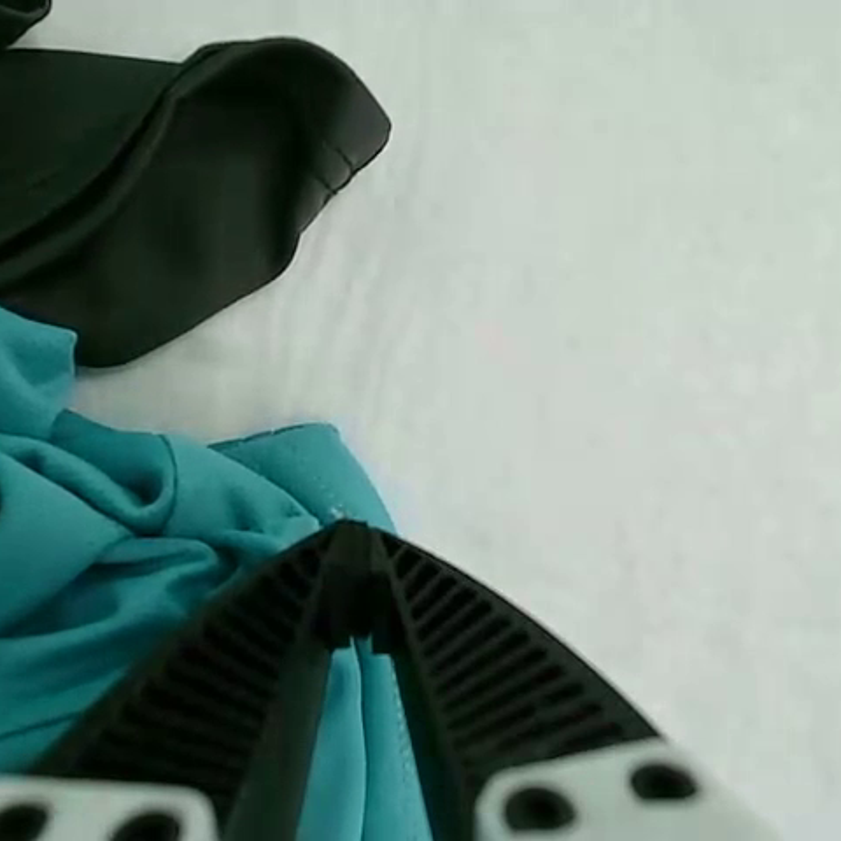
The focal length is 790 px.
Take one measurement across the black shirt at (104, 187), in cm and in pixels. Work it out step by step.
Real span ≈ 6.5 cm
Edge pixels: (78, 361), (125, 58)
Apparent span = √((125 - 78)² + (361 - 58)²) = 307 px
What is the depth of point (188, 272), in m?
0.160
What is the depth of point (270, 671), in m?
0.094
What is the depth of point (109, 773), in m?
0.077
